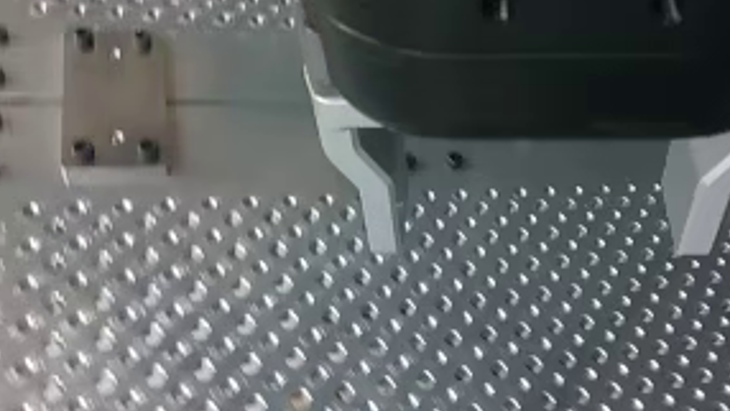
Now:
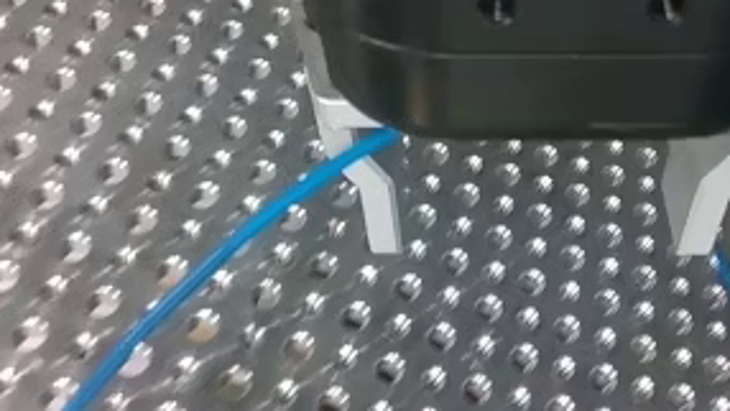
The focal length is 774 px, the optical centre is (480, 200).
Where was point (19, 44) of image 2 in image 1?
[276, 321]
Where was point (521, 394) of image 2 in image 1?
out of view
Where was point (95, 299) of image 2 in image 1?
out of view
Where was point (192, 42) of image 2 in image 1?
[387, 344]
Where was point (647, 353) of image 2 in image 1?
out of view
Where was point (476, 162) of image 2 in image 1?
out of view
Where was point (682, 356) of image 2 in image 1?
out of view
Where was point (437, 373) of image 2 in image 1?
out of view
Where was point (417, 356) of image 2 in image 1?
out of view
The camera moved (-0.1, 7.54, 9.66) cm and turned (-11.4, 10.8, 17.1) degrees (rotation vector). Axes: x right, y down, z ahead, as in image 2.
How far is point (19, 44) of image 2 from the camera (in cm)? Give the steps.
Match in image 1: (276, 321)
Lens distortion: small
Corrected for the turn = (276, 321) rotated by (11.4, -10.8, -17.1) degrees = (142, 250)
Parallax in y = 250 - 44 = 206 px
Pixels from centre = 250 - 200 = 50 px
Depth = (focal length * move down - pixels from centre * move ahead) / parallax = (774 * 7.54 - 50 * 9.66) / 206 = (5835.96 - 483) / 206 = 5352.96 / 206 = 26.0 cm
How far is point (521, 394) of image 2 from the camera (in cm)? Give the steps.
Match in image 1: out of view, so can't triangulate
Depth by eye ≈ 24.6 cm
